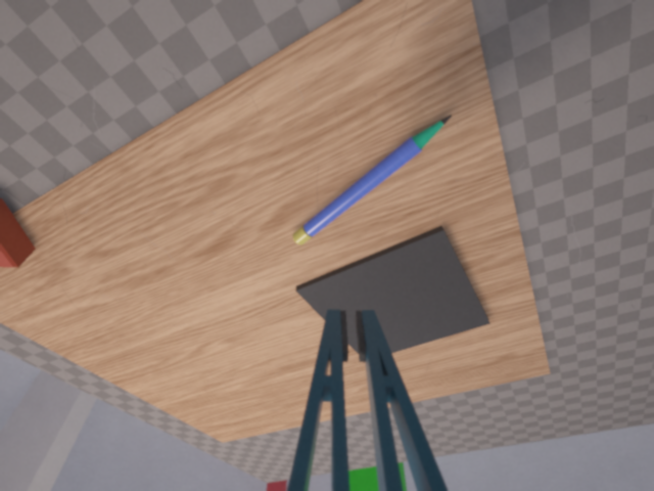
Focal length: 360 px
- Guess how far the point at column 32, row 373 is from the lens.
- That's 186 centimeters.
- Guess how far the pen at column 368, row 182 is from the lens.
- That's 17 centimeters.
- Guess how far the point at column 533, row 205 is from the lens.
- That's 19 centimeters.
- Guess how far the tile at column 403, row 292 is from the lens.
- That's 23 centimeters.
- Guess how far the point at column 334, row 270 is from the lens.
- That's 22 centimeters.
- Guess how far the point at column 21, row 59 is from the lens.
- That's 14 centimeters.
